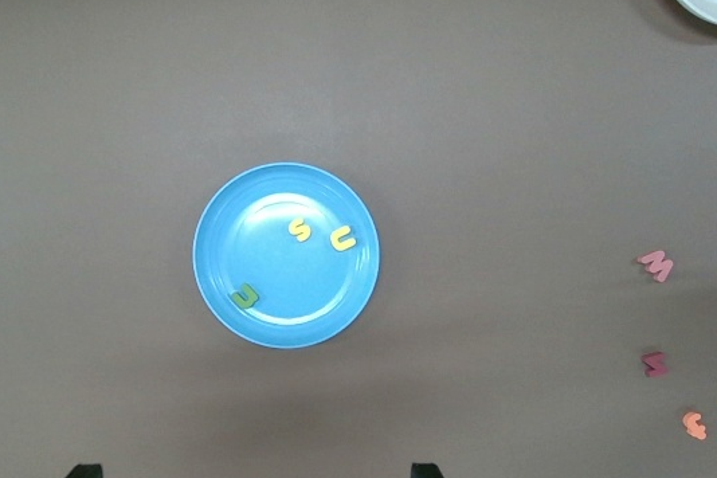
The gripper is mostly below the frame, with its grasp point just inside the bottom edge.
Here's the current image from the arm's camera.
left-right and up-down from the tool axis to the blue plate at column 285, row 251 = 0.003 metres right and 0.055 metres up
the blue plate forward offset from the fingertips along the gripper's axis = 0.414 metres
